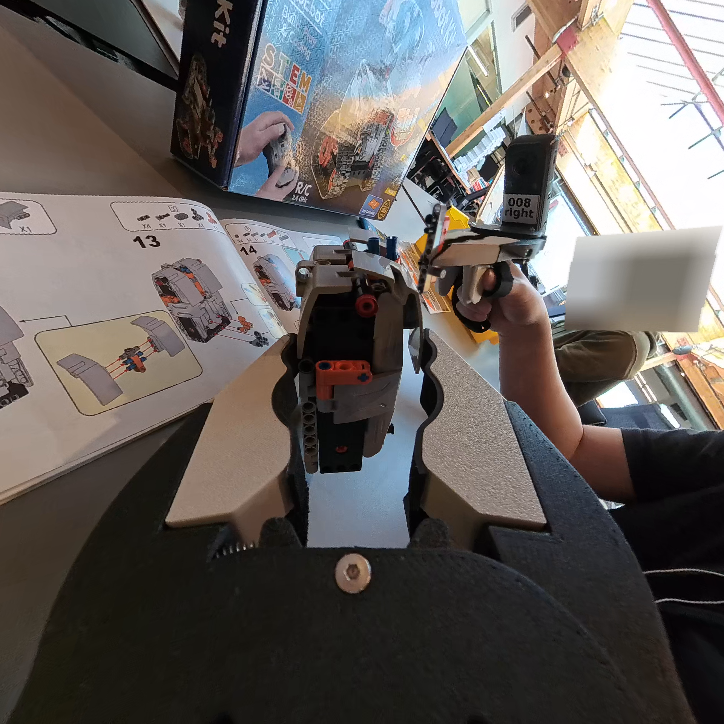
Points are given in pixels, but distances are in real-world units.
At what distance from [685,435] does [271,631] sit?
0.542m

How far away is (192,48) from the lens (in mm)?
192

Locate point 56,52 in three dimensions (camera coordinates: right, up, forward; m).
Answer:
(-0.197, 0.199, 0.196)

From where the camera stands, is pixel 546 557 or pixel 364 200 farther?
pixel 364 200

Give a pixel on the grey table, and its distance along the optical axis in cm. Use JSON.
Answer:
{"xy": [59, 137], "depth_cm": 17.0}

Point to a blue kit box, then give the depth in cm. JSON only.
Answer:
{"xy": [313, 98], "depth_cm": 23.4}

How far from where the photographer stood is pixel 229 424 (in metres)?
0.084

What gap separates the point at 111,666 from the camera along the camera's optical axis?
1.62 inches

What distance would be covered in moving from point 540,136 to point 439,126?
16.767ft

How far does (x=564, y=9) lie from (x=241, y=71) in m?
7.512

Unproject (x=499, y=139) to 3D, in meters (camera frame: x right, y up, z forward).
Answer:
(2.238, 3.619, 4.946)

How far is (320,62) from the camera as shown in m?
0.221

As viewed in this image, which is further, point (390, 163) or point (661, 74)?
point (661, 74)

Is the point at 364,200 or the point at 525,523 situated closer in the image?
the point at 525,523

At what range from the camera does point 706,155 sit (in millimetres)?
4723

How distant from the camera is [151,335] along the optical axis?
153 millimetres

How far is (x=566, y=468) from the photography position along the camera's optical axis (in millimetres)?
72

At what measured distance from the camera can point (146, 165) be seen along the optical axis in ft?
0.685

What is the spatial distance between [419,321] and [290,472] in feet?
0.255

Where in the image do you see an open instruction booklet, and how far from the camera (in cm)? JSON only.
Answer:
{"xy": [117, 313], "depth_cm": 14.7}
